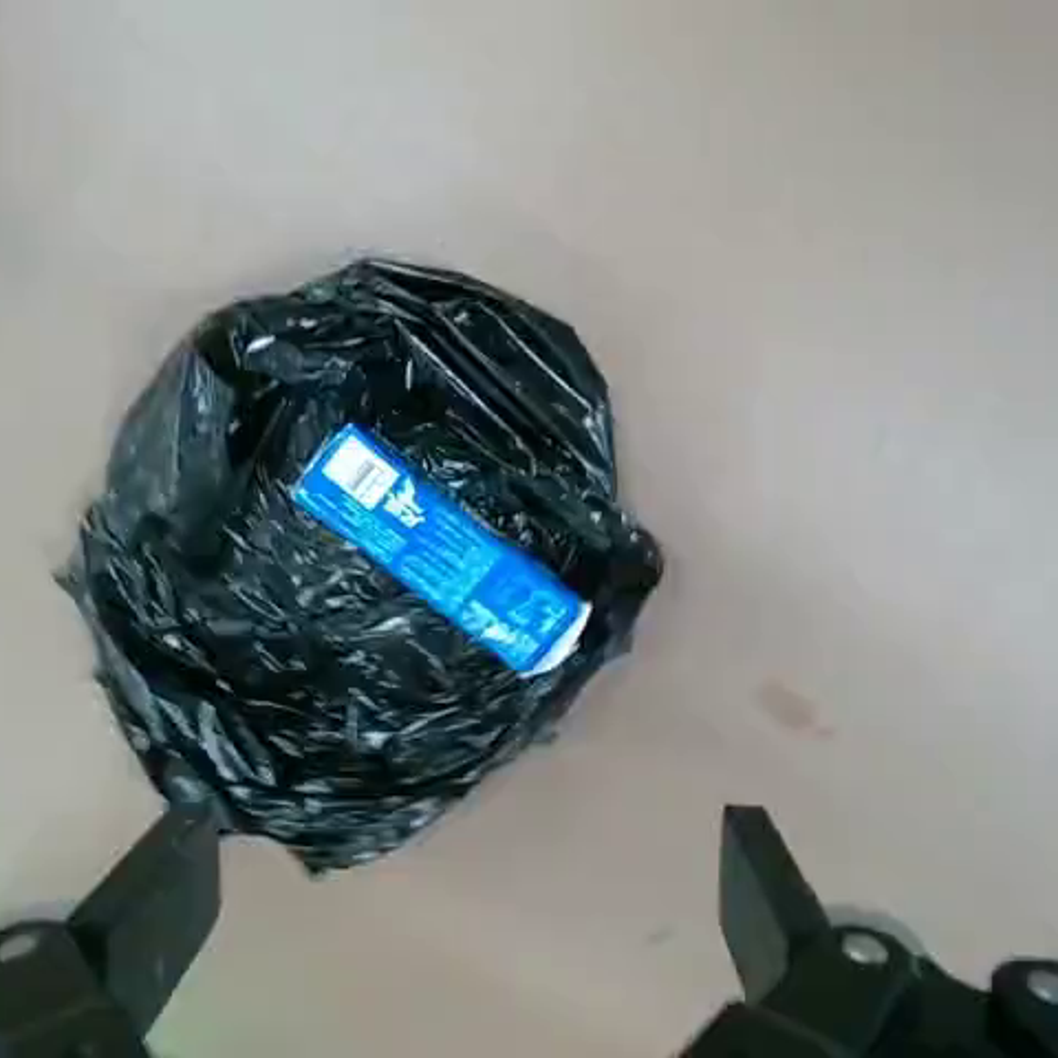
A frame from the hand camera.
> Can you tell me which is farther away, the black bag or the blue cookie pack?
That would be the black bag.
> Could you tell me whether the blue cookie pack would fit into a gap 3 cm wide? Reply YES or NO.
NO.
> So how long's the blue cookie pack? (in cm)
It's 18.8 cm long.
